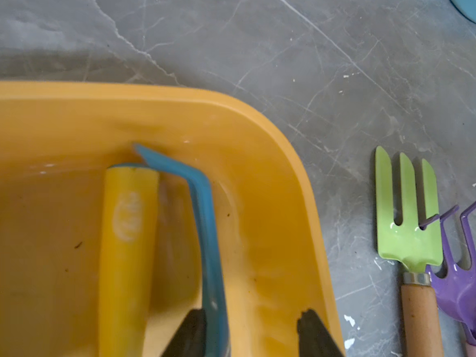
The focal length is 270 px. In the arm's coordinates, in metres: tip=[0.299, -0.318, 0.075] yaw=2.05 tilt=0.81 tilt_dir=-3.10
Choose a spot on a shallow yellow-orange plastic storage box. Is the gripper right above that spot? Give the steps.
Shallow yellow-orange plastic storage box: at (150, 101)
Where the gripper would land: (224, 309)
Offset right in the picture ≈ -0.037 m
Offset up in the picture ≈ 0.074 m
Picture right, in the arm's axes = (cos(yaw), sin(yaw)) = (cos(2.05), sin(2.05)) = (-0.461, 0.887)
Picture up, in the arm's axes = (-sin(yaw), cos(yaw)) = (-0.887, -0.461)
Move = offset right × picture right + offset up × picture up = -0.037 × (-0.461, 0.887) + 0.074 × (-0.887, -0.461) = (-0.049, -0.067) m
Goal = tip + move = (0.299, -0.318) + (-0.049, -0.067) = (0.250, -0.385) m
Distance to move = √((-0.049)² + (-0.067)²) = 0.083 m
Lined up (within 0.02 m)? 0.083 ≥ 0.02, so no
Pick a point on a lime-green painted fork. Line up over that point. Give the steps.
Lime-green painted fork: at (407, 229)
Where the gripper would land: (224, 309)
Offset right in the picture ≈ 0.176 m
Offset up in the picture ≈ 0.036 m
Picture right, in the arm's axes = (cos(yaw), sin(yaw)) = (cos(2.05), sin(2.05)) = (-0.461, 0.887)
Picture up, in the arm's axes = (-sin(yaw), cos(yaw)) = (-0.887, -0.461)
Move = offset right × picture right + offset up × picture up = 0.176 × (-0.461, 0.887) + 0.036 × (-0.887, -0.461) = (-0.113, 0.140) m
Goal = tip + move = (0.299, -0.318) + (-0.113, 0.140) = (0.186, -0.178) m
Distance to move = √((-0.113)² + 0.140²) = 0.180 m
Lined up already (within 0.02 m)? 0.180 ≥ 0.02, so no
